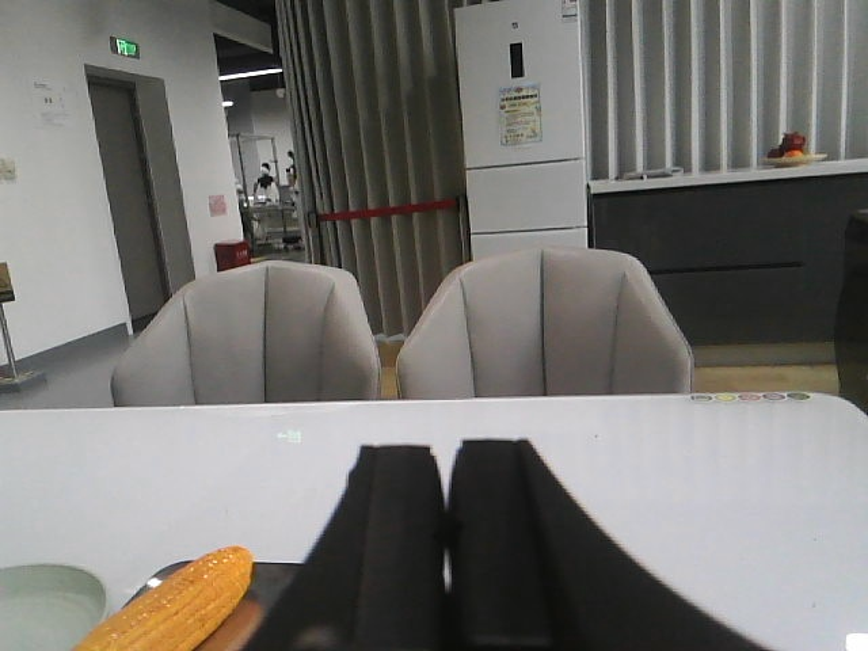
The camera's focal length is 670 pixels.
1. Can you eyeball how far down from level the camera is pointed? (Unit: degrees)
~13°
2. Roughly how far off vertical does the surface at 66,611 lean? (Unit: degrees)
~81°
